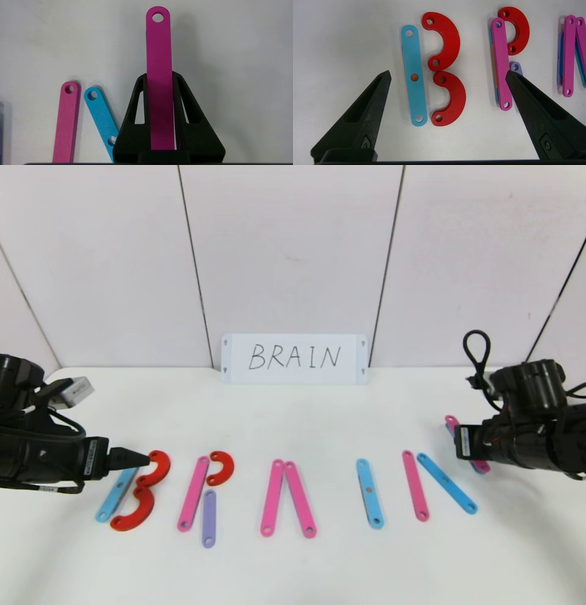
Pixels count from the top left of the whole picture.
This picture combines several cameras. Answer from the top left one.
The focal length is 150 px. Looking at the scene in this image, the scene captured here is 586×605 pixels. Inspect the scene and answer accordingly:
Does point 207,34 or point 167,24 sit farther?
point 207,34

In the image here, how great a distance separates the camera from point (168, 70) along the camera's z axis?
0.383 feet

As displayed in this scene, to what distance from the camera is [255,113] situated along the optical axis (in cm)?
15.4

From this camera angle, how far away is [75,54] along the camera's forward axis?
0.162 metres

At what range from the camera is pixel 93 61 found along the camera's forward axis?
0.162 metres

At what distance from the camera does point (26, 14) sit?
0.166 metres

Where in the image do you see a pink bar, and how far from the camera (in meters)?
(159, 46), 0.117 meters

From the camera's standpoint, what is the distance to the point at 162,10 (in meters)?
0.117

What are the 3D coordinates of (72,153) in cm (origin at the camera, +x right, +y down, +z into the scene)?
(-7.8, 7.1, 15.2)

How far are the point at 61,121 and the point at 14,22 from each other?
4.91 inches

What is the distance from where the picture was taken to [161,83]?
117 mm

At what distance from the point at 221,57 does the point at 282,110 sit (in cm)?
8.4

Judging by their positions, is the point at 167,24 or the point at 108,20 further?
the point at 108,20

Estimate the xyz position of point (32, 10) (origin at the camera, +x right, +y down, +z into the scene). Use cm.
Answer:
(-12.9, -8.4, 16.6)

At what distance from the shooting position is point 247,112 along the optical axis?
0.155 metres

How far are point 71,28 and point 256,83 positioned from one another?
20.9 centimetres

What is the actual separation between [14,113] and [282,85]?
289 millimetres
